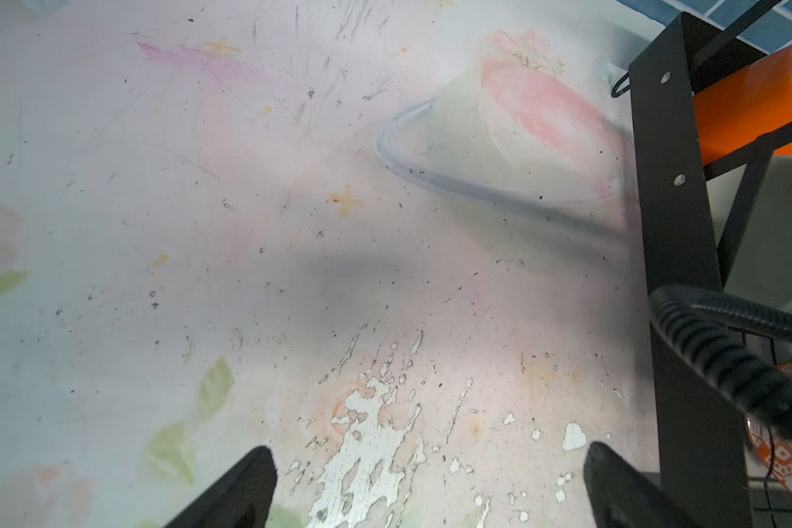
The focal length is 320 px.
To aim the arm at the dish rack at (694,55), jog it 21.9 cm to the right and 11.7 cm up.
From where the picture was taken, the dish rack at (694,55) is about 26.1 cm away.
